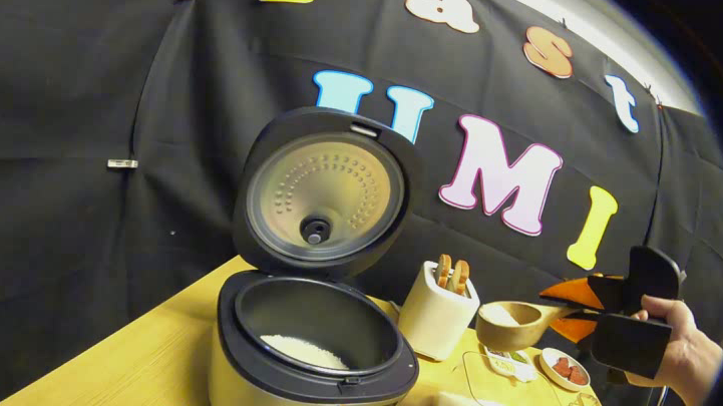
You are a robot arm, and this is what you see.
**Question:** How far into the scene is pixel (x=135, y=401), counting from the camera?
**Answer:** It's 24.0 cm away.

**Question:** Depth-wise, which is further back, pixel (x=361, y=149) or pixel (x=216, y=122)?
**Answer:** The more distant is pixel (x=216, y=122).

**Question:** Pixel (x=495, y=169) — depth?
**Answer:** Depth: 87.3 cm.

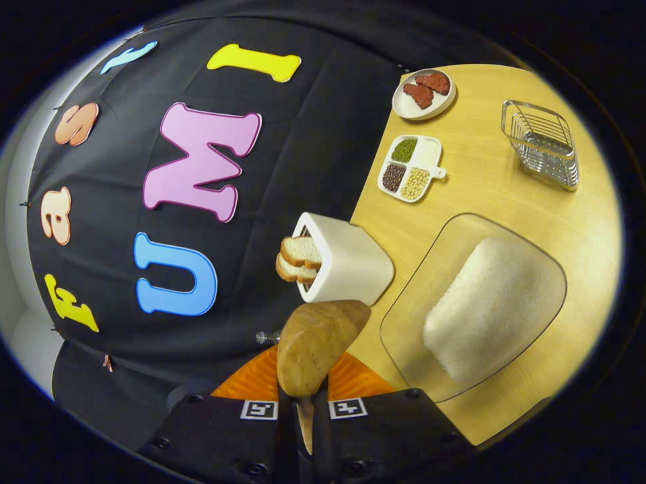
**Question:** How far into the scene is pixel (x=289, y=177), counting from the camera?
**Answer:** It's 58.5 cm away.

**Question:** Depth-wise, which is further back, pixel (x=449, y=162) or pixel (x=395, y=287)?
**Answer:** The more distant is pixel (x=395, y=287).

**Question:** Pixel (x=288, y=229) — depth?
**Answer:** Depth: 63.2 cm.

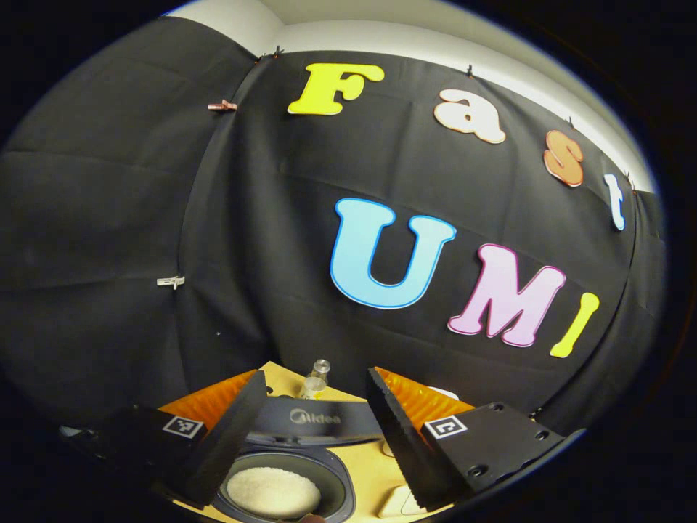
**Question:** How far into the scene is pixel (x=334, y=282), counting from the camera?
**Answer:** It's 65.4 cm away.

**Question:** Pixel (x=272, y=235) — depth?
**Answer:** Depth: 65.9 cm.

